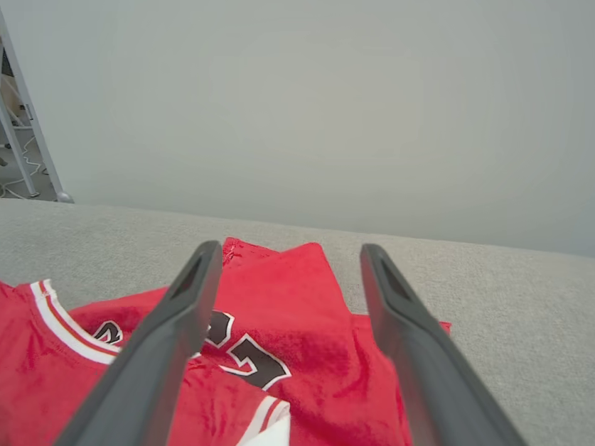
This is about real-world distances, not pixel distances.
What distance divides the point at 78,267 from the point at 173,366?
1.140 ft

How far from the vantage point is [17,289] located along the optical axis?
0.270m

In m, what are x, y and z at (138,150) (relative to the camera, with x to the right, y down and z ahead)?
(-0.328, -0.149, 0.703)

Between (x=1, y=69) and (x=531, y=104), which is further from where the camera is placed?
(x=1, y=69)

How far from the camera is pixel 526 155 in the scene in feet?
1.747

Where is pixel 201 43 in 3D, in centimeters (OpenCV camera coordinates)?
(-15.8, -29.6, 56.3)

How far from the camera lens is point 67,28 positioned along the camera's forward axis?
1.992 ft

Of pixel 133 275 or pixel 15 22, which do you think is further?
pixel 15 22

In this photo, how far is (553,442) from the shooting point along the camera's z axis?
21.6cm

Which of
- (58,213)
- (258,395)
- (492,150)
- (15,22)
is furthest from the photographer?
(15,22)

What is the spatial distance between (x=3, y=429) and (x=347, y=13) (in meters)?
0.572

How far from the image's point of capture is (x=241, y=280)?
1.016 feet

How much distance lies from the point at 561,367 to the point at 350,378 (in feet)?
0.563

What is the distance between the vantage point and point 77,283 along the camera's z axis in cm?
33.1

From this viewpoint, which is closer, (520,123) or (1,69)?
(520,123)

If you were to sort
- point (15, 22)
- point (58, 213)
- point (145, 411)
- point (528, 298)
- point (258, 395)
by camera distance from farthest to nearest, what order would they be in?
point (15, 22)
point (58, 213)
point (528, 298)
point (258, 395)
point (145, 411)

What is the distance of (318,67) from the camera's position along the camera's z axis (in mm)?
539

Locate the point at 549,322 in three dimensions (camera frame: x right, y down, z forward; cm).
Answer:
(21.7, 8.6, 30.9)

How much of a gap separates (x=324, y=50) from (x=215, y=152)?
27.0 centimetres

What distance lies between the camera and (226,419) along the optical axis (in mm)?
200

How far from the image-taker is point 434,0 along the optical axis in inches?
18.21

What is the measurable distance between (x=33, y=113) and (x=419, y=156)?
0.804m

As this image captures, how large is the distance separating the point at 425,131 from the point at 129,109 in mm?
543
